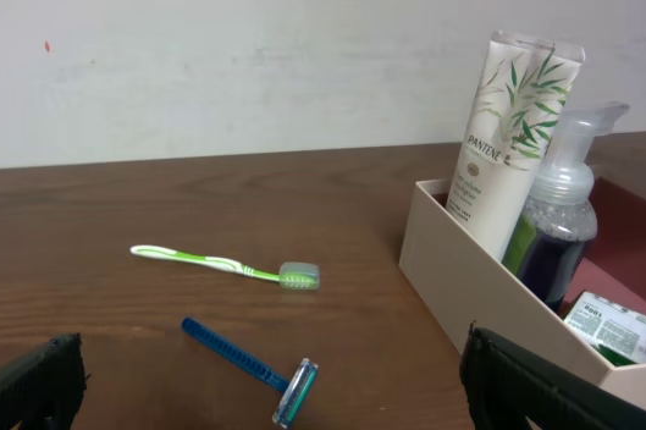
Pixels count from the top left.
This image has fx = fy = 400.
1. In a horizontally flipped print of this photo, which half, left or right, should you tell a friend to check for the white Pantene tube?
Left
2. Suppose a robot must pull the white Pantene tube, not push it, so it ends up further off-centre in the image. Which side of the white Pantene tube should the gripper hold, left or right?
Right
